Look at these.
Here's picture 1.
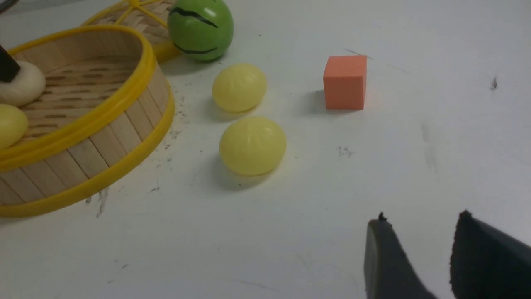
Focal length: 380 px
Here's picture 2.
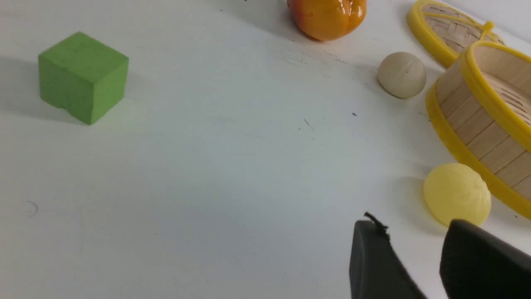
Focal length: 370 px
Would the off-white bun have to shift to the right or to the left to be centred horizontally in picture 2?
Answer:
Left.
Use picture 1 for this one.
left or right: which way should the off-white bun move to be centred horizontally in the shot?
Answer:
Right.
